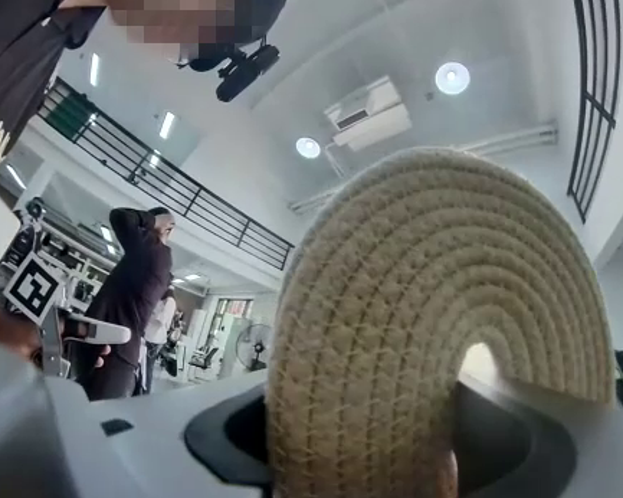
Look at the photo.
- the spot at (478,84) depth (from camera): 265 centimetres
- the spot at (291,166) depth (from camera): 622 centimetres
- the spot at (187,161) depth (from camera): 464 centimetres
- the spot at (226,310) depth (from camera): 776 centimetres
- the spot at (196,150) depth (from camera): 479 centimetres
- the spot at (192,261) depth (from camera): 537 centimetres
